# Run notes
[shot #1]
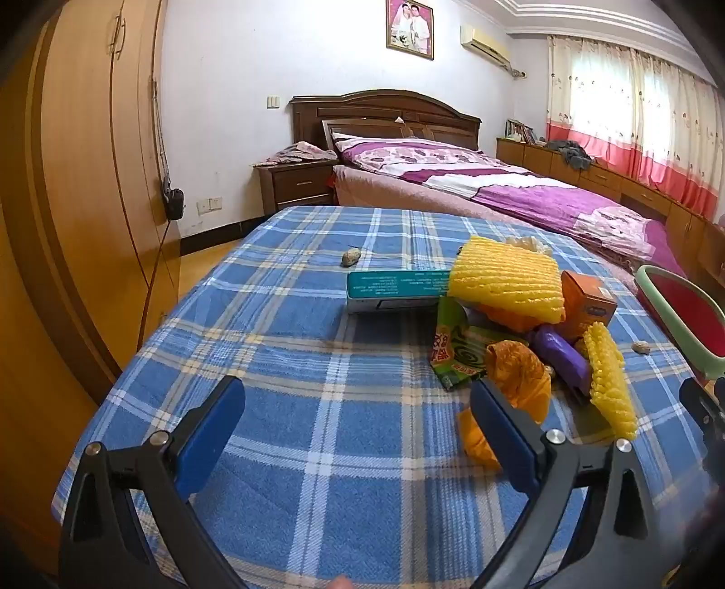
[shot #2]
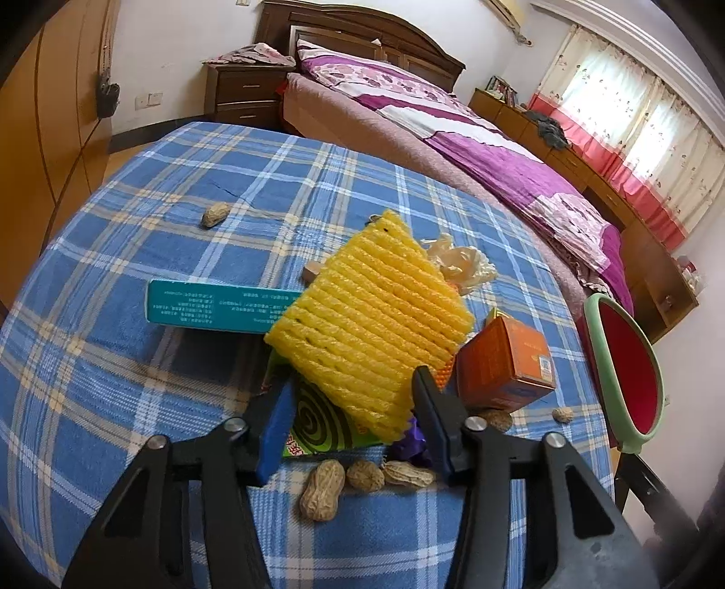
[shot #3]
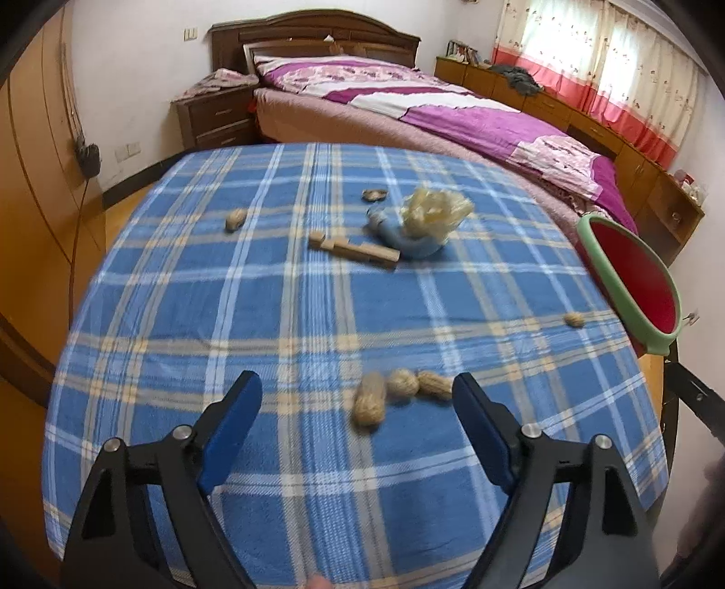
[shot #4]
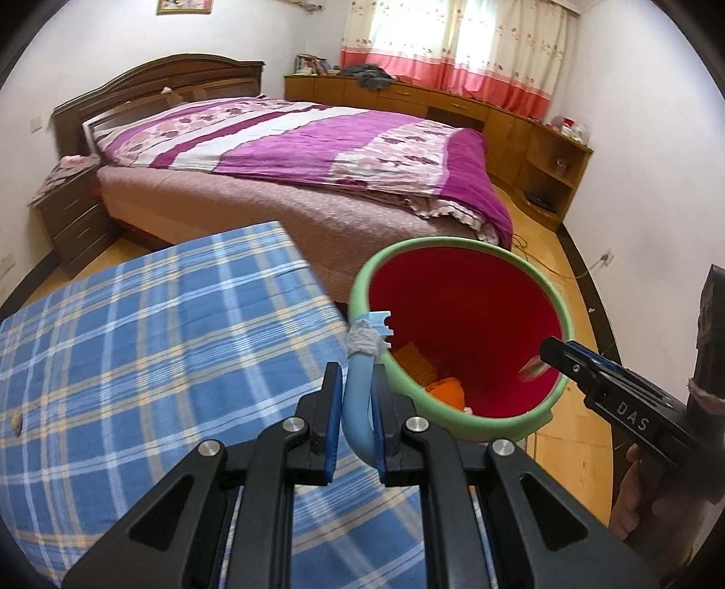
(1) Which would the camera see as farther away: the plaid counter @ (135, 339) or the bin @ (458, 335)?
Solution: the bin
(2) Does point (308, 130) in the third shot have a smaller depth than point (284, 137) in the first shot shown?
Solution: yes
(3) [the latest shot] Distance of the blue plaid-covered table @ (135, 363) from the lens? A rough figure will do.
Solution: around 19cm
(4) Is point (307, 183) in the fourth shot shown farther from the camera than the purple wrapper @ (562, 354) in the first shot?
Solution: yes
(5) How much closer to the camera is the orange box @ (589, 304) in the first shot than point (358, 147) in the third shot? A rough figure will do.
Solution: 22cm
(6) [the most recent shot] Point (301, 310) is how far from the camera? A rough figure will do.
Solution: around 27cm
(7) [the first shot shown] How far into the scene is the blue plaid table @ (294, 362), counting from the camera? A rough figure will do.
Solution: around 18cm
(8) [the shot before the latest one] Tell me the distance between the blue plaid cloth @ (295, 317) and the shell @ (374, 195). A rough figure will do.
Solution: around 17cm
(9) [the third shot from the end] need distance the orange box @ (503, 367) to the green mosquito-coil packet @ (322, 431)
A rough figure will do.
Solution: around 10cm
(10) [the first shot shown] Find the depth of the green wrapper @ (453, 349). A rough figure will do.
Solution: around 19cm
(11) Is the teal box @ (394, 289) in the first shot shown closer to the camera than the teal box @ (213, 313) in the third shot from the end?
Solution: no
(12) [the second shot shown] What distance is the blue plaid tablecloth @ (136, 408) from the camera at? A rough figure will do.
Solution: around 10cm
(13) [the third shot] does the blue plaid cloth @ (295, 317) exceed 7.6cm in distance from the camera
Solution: yes
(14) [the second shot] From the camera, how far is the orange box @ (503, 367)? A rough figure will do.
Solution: around 13cm
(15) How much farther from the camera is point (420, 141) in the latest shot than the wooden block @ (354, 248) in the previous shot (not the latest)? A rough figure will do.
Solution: 85cm
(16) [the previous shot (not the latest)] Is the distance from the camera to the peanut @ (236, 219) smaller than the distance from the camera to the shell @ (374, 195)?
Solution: yes
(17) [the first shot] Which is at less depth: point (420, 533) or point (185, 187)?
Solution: point (420, 533)
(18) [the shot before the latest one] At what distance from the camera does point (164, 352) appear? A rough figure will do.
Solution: around 16cm
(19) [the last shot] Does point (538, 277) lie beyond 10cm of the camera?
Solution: yes
